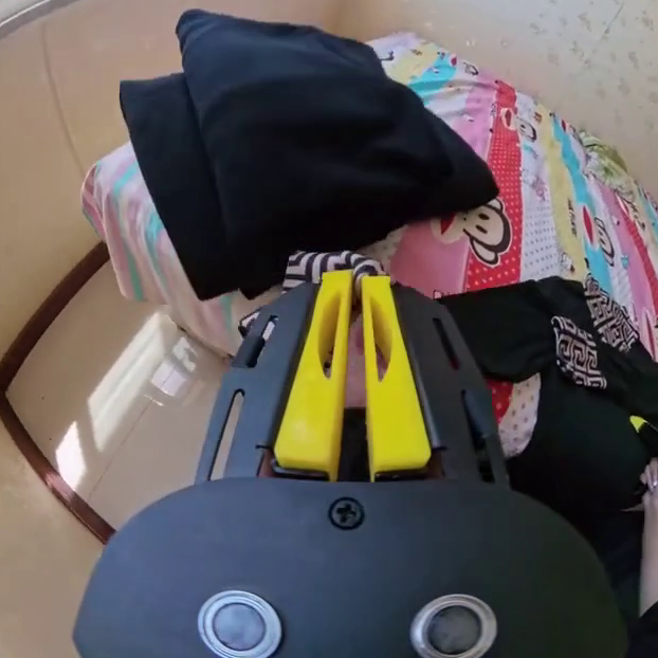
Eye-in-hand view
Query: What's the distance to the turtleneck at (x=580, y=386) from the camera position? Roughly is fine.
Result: 36 centimeters or so.
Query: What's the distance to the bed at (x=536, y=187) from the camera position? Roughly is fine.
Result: 60 centimeters or so.
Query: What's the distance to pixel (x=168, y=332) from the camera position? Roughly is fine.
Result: 97 centimeters or so.
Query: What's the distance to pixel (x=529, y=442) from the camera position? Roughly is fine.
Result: 35 centimeters or so.
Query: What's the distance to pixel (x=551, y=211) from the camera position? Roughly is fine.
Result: 57 centimeters or so.
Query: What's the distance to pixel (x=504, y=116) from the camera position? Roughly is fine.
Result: 76 centimeters or so.
